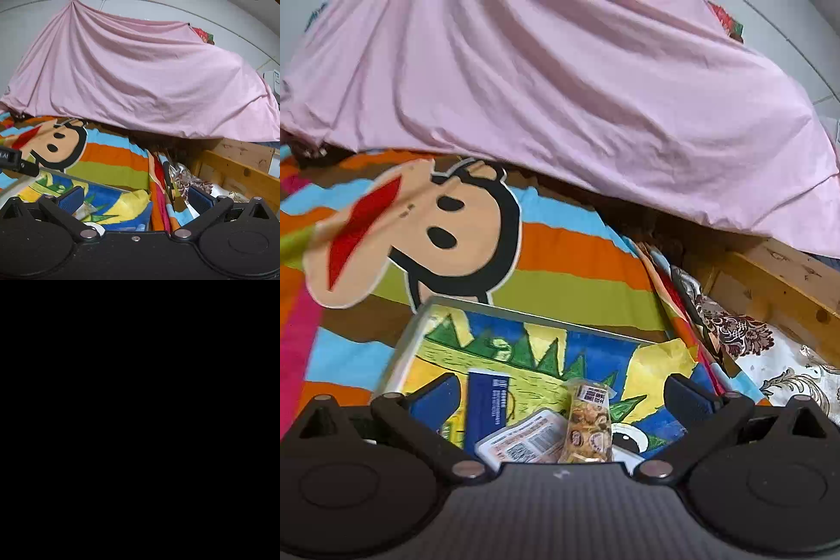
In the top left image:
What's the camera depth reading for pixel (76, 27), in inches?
31.5 in.

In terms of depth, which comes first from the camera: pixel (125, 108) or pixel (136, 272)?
Pixel (136, 272).

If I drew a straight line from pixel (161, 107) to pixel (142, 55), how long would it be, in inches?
11.4 in.

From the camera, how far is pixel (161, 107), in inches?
25.6 in.

